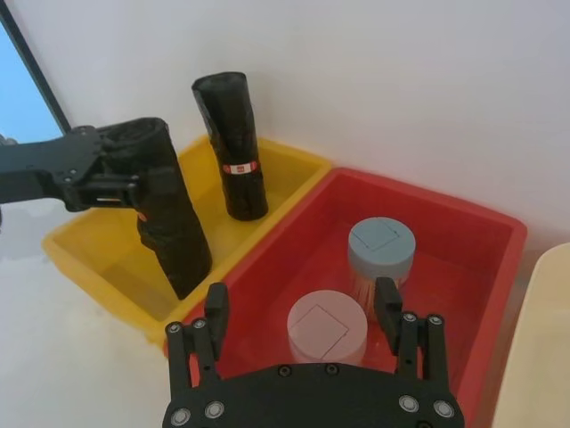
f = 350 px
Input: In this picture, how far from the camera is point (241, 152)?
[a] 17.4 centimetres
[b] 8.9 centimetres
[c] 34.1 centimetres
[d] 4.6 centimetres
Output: c
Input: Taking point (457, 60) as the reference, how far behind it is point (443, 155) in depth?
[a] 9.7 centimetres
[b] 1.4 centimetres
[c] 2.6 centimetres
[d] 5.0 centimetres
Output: d
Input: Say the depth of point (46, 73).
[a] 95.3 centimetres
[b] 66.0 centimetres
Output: b
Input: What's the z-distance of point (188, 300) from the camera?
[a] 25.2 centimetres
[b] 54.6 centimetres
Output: a
